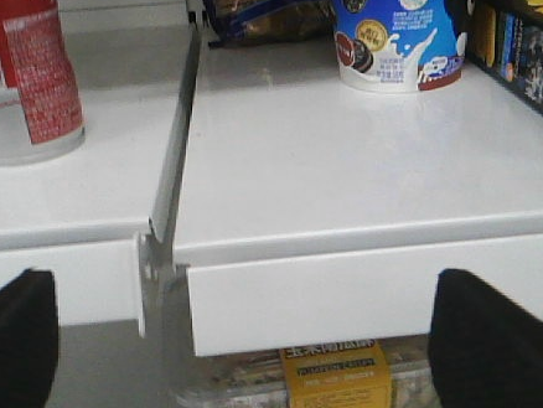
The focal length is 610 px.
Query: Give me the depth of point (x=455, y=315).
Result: About 11 centimeters.
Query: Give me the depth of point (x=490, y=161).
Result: About 24 centimeters.
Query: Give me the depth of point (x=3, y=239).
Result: About 22 centimeters.
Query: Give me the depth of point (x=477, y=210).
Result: About 21 centimeters.
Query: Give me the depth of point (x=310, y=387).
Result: About 43 centimeters.
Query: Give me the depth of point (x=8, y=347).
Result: About 10 centimeters.
